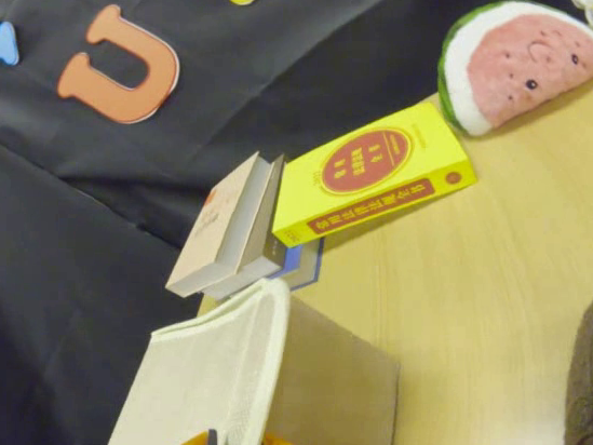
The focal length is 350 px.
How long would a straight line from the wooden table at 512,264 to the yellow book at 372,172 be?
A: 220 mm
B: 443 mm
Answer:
A
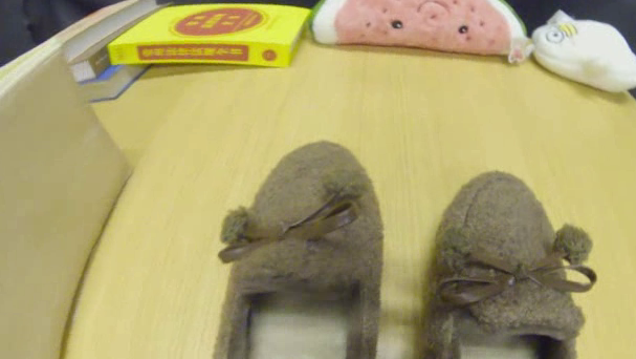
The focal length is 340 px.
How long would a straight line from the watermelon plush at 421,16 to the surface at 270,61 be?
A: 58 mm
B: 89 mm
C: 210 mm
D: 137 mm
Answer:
C
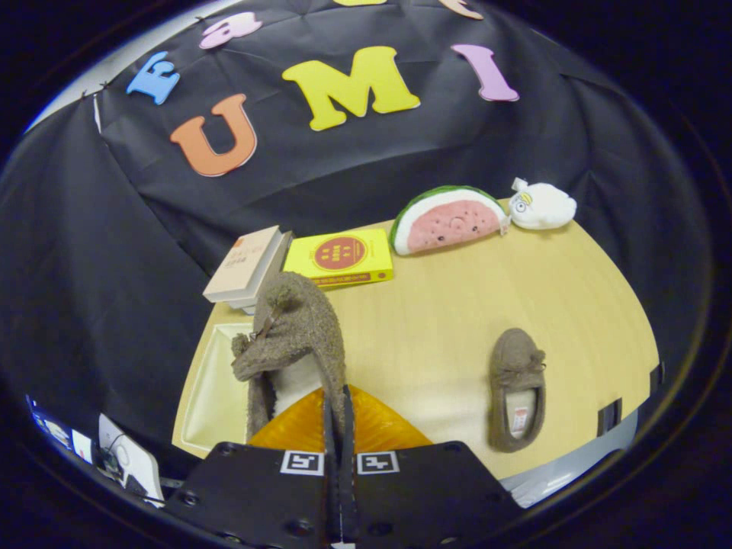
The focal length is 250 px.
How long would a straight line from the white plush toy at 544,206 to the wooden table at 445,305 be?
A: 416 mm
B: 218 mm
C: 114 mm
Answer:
A
